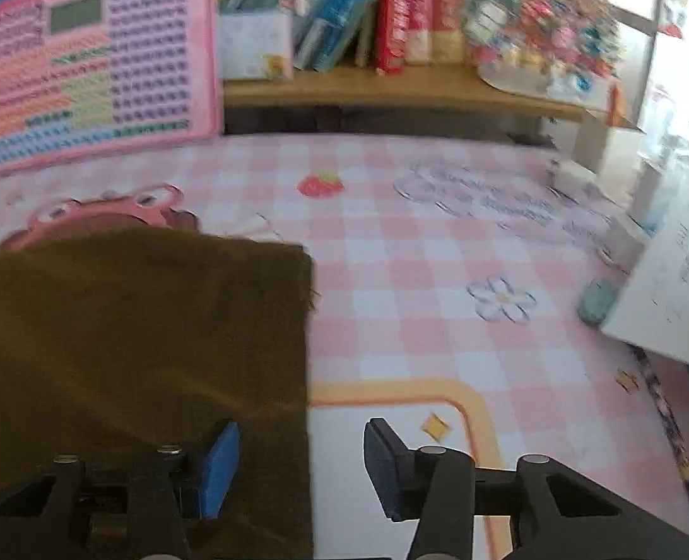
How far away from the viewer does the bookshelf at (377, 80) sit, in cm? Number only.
49.3
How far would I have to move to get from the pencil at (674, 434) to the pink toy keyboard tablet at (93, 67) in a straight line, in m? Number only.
0.580
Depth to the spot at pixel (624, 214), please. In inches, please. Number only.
12.6
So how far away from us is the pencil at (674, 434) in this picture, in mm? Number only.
205
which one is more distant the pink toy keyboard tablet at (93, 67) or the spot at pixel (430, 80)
spot at pixel (430, 80)
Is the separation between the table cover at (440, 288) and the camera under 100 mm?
no
